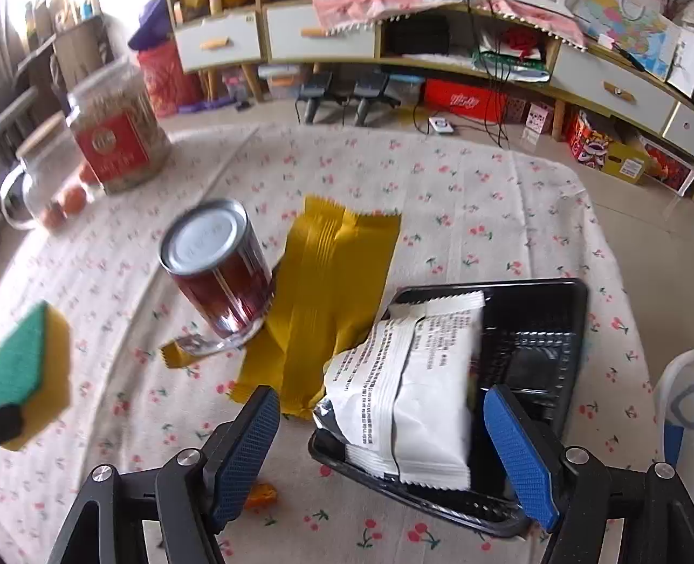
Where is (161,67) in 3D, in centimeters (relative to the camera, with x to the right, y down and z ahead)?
(-78.7, -88.6, 100.5)

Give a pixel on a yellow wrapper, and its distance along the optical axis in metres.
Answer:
(326,295), 0.164 metres

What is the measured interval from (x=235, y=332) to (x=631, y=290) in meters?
0.829

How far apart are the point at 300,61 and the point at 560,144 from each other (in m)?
0.943

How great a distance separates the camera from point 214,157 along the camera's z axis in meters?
0.339

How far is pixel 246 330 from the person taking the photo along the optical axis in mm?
180

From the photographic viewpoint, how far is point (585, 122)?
0.791 metres

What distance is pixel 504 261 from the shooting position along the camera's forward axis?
9.30 inches

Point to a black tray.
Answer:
(536, 333)

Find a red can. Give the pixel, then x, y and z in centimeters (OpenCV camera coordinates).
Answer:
(218, 269), at (-6.0, -0.6, 14.9)

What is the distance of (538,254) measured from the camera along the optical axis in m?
0.239

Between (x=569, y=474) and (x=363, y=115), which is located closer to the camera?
(x=569, y=474)

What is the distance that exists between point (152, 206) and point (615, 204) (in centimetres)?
112.0

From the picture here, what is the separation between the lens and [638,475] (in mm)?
49

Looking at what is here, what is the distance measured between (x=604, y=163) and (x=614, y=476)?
118.8 centimetres

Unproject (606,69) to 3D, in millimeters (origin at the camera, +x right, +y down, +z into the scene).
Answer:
(759, -682, 626)

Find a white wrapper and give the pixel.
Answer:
(408, 387)

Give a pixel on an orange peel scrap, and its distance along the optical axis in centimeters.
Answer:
[262,495], 15.1 centimeters

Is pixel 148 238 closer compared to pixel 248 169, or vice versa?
pixel 148 238

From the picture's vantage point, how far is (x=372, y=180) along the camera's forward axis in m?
0.298

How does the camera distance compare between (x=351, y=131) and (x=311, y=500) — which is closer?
(x=311, y=500)

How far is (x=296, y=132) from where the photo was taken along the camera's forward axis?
35.8 centimetres
